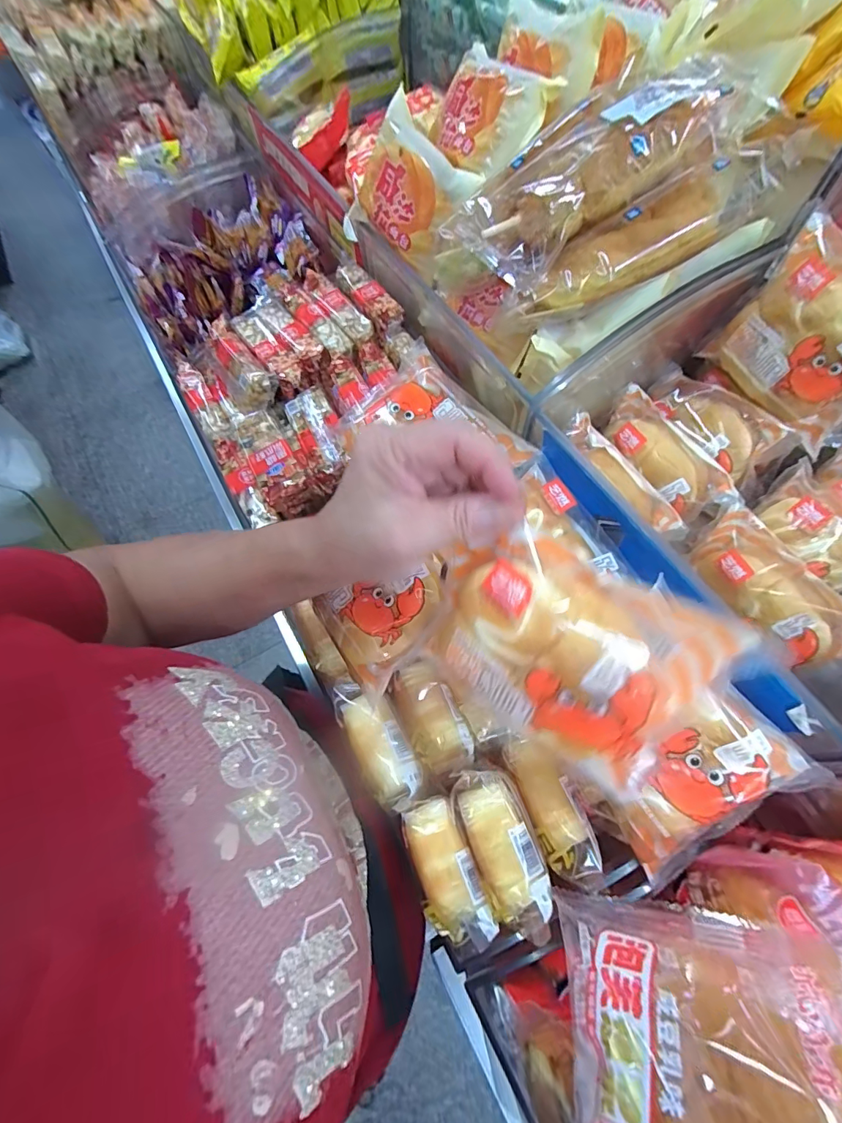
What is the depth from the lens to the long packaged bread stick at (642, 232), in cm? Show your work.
Edges: (524, 315), (801, 145)
True size parallel to the image plane ≈ 21.7 cm
Size in pixels = sqrt((801 - 524)^2 + (315 - 145)^2) = 325 px
Focal length ≈ 460 px
Depth = focal length * true size / size in pixels = 460 * 21.7 / 325 = 30.7 cm
